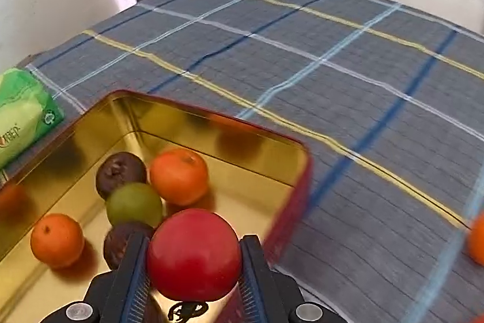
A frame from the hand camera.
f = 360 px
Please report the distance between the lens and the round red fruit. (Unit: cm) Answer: 10.4cm
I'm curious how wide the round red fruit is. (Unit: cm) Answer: 3.0cm
